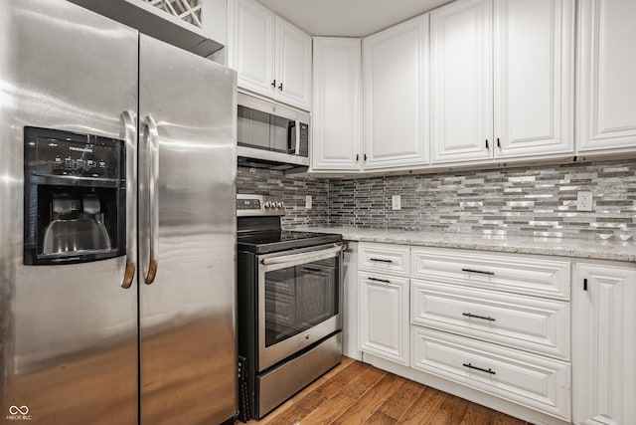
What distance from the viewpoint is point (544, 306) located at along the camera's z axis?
5.19 feet

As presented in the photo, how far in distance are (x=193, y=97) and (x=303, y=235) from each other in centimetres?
108

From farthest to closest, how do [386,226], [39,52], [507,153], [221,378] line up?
[386,226] > [507,153] > [221,378] > [39,52]

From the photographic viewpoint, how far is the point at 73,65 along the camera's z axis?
1.08m

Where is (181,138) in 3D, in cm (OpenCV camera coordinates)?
(-57, -31, 138)

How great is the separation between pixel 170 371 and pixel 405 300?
1.33m

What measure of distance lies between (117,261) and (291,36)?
191 cm

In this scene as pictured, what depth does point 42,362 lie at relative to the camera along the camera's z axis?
3.37 feet

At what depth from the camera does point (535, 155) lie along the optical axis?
6.13 feet

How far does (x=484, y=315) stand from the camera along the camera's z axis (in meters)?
1.75

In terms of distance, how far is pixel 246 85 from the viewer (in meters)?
2.02

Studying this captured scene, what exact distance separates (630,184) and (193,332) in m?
2.40

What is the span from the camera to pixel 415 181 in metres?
2.65

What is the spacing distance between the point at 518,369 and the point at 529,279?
18.3 inches

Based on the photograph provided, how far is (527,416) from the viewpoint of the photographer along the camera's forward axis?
167 centimetres

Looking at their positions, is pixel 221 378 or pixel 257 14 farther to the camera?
pixel 257 14

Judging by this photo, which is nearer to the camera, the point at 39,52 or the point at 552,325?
the point at 39,52

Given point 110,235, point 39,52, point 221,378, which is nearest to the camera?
point 39,52

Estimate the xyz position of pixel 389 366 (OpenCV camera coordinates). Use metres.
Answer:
(0.46, 1.00, 2.15)

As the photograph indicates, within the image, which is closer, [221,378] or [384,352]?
[221,378]

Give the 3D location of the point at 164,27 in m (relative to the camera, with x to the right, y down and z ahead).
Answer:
(-0.76, -0.92, 1.64)

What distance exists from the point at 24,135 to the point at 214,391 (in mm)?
1242

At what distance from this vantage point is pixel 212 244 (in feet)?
4.89
